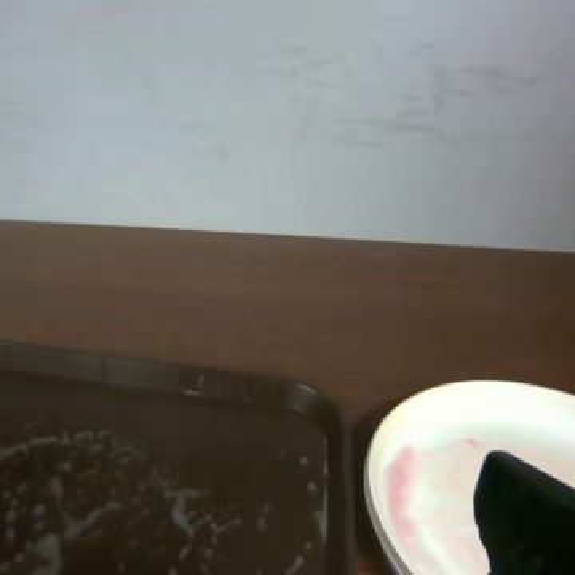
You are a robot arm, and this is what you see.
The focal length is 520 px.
Relative to the gripper, how far over to the left or right is the top plate located at (x=519, y=440)?
(1) 19.0 centimetres to the right
(2) 19.0 centimetres to the left
(1) 19.0 centimetres to the right
How far in the gripper's pointing direction does the top plate located at (x=519, y=440) lie beyond the fingertips?
(1) 8.8 centimetres
(2) 19.2 centimetres
(3) 4.1 centimetres
(2) 19.2 centimetres
